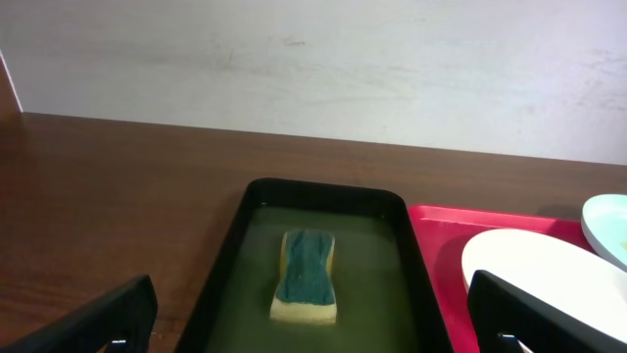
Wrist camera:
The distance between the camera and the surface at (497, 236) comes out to 37cm.
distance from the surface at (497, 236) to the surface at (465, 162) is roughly 24cm
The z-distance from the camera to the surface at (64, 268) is 30cm.
